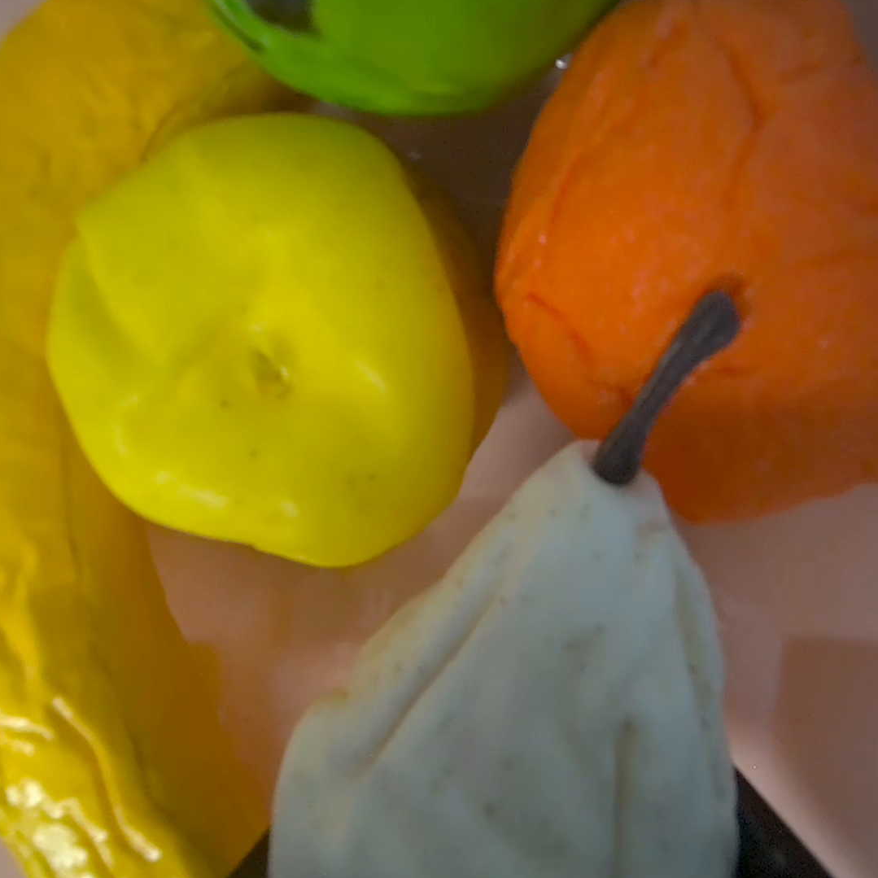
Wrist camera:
Q1. Is the straight-line distance from the robot's fingertips to the lemon at most 3 centimetres?
(A) Yes (B) No
A1. (B) No

Q2. The green fruit at (413, 31) is where the lemon has to end up. Which way does it move, left or right?
(A) right (B) left
A2. (A) right

Q3. Considering only the vertical axis of the image, is the lemon down or up from the green fruit at (413, 31)?
(A) up (B) down
A3. (B) down

